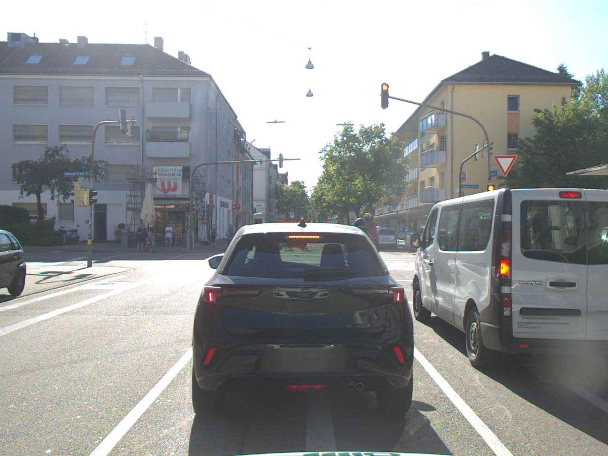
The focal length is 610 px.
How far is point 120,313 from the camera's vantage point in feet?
36.0

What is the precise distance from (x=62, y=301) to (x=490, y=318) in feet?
31.5

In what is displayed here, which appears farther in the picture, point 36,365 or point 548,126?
point 548,126

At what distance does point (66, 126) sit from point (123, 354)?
4353 centimetres

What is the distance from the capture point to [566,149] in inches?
1524

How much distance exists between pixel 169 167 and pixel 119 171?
513 centimetres

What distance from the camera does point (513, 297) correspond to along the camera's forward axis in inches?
240

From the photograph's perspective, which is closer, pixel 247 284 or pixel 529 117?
pixel 247 284

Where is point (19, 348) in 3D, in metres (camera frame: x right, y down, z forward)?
(-3.67, 1.48, 8.01)

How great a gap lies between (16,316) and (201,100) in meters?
37.7

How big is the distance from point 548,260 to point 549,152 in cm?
3698

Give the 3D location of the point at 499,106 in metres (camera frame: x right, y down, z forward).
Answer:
(15.09, -8.92, 46.81)

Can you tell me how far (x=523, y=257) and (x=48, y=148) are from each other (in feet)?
133

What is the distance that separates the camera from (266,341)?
4.46 meters

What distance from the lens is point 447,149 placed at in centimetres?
4713

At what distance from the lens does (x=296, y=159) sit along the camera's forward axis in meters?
39.9

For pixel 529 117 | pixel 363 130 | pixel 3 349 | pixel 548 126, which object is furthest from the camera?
pixel 363 130

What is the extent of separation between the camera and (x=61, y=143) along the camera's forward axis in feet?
155

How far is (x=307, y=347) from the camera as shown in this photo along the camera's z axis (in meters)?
4.35

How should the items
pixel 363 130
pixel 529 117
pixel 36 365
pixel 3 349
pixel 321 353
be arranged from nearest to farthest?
pixel 321 353
pixel 36 365
pixel 3 349
pixel 529 117
pixel 363 130

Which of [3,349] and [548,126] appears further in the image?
[548,126]

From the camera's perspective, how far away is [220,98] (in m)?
53.0

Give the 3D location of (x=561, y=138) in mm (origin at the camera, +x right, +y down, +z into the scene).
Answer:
(17046, -5640, 40251)
